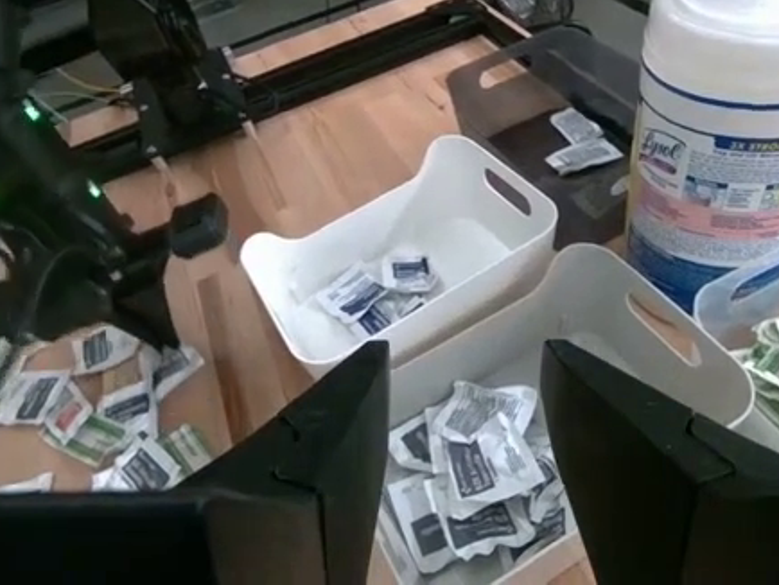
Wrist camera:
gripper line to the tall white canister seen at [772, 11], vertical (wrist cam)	Up 7 centimeters.
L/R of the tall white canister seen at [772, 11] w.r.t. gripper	Right.
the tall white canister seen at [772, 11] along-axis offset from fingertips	18 centimeters.
